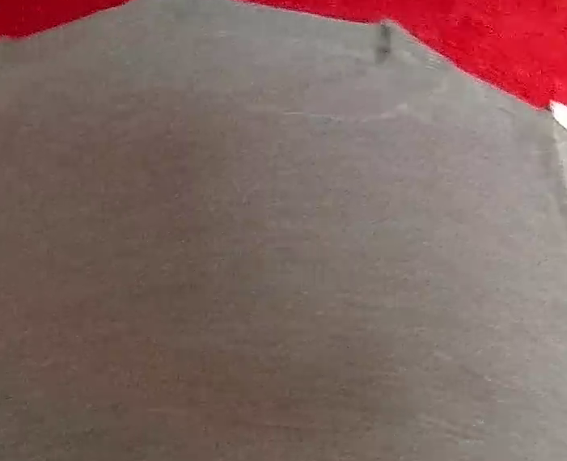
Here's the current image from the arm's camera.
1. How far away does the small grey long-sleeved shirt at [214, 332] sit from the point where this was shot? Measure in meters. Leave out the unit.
0.182
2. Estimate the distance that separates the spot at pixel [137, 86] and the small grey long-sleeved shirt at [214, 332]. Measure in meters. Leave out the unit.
0.133
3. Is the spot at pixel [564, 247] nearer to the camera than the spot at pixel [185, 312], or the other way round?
spot at pixel [185, 312]
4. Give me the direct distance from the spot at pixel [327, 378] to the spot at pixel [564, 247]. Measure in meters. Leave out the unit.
0.153
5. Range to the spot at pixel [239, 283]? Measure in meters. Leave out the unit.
0.194
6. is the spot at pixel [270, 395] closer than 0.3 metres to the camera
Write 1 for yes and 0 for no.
1
